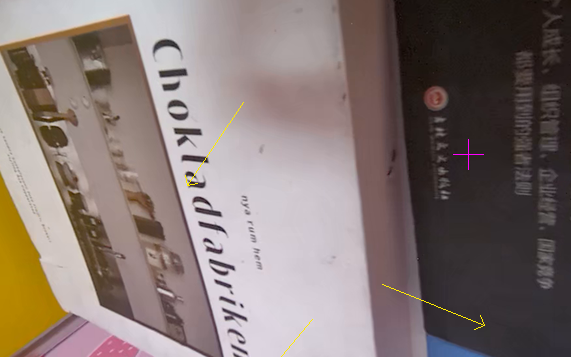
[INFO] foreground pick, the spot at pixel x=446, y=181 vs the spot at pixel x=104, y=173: The spot at pixel x=446, y=181
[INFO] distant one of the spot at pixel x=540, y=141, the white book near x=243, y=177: The white book near x=243, y=177
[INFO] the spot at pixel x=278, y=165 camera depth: 13 cm
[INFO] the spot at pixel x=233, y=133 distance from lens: 14 cm
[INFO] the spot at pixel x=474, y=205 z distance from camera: 13 cm
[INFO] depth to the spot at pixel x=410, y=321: 16 cm
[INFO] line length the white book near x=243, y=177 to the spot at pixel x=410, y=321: 8 cm
